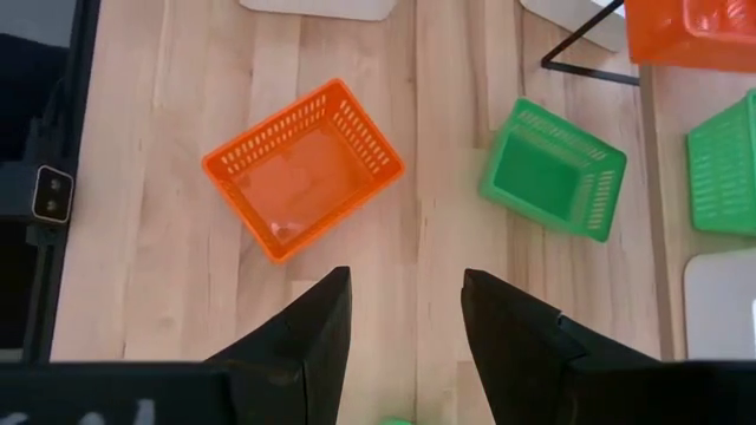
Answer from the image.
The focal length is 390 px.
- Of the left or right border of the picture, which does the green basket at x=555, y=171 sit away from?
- Left
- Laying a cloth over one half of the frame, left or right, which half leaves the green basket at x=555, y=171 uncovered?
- Left
